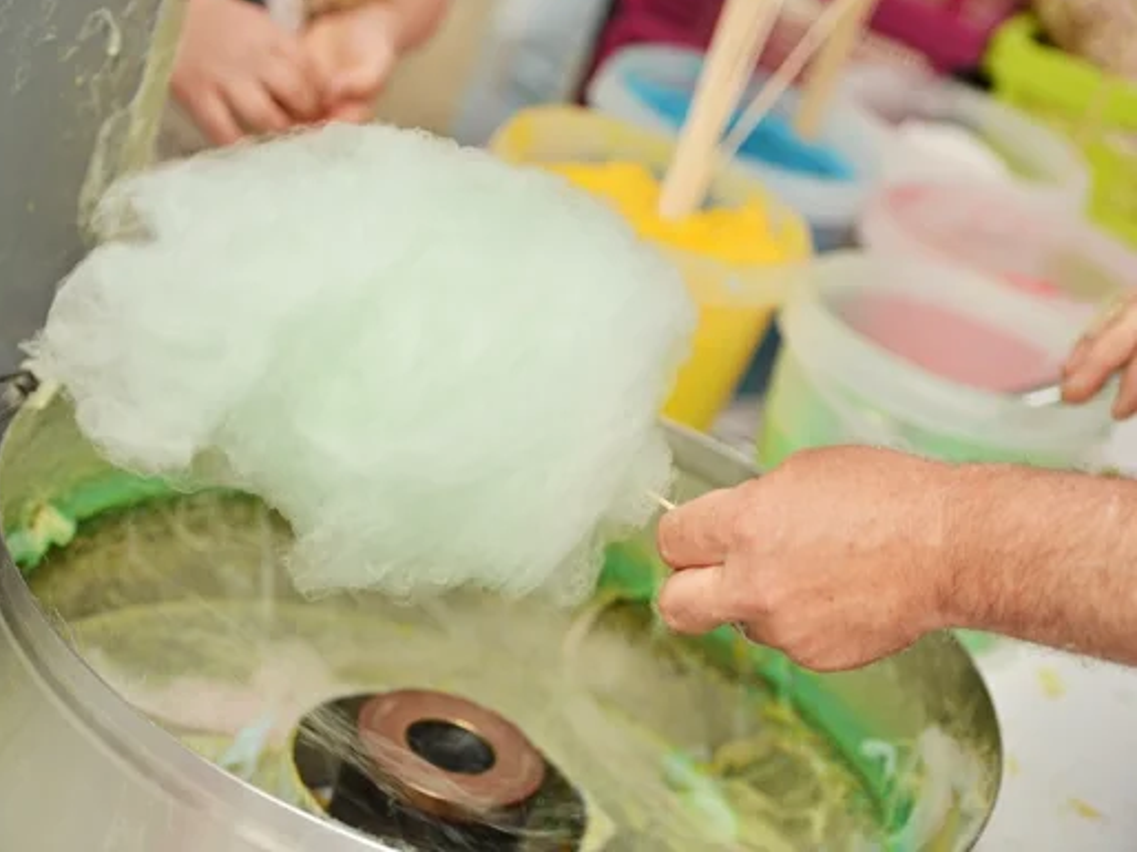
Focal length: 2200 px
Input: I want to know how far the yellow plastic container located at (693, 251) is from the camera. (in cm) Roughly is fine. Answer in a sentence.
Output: The distance from the camera to the yellow plastic container located at (693, 251) is 117 cm.
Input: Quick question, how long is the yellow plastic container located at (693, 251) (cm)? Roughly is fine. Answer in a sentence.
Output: The true length of the yellow plastic container located at (693, 251), not its pixel size, is 16 cm.
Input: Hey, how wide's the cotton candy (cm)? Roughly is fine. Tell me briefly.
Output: The true width of the cotton candy is 24 cm.
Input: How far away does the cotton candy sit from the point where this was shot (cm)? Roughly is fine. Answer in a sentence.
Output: The cotton candy has a depth from the camera of 85 cm.
